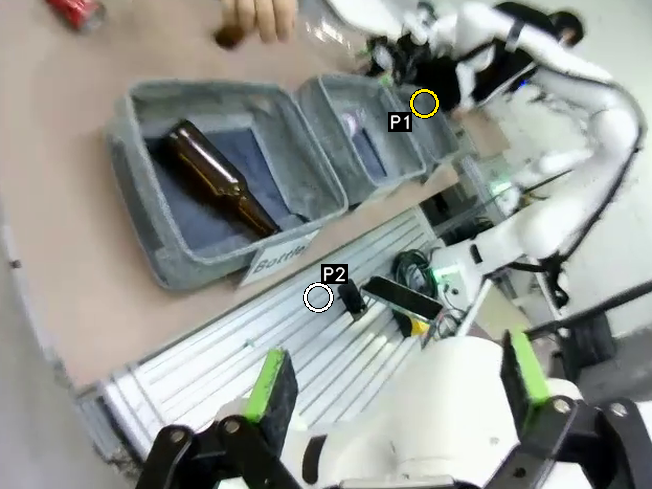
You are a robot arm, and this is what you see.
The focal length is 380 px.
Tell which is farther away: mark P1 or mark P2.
mark P1
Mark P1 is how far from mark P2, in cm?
70.7
